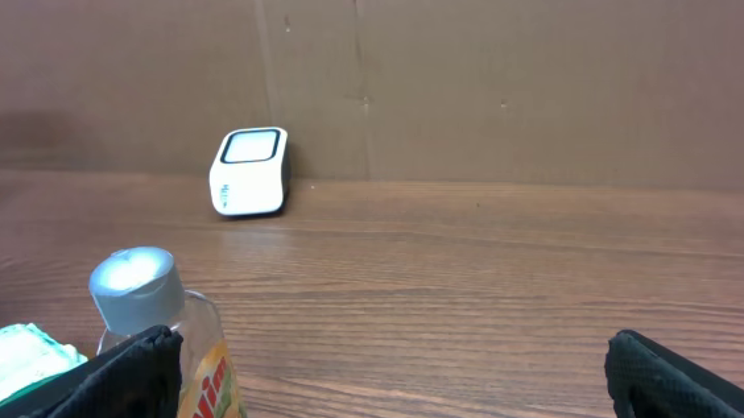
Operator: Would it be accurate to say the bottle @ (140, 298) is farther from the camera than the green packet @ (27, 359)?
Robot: No.
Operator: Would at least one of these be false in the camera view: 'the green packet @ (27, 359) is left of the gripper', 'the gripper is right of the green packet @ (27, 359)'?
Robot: No.
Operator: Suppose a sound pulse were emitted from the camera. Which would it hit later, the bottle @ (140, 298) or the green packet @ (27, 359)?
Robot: The green packet.
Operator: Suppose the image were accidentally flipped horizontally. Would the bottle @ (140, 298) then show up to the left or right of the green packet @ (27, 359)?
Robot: Left.
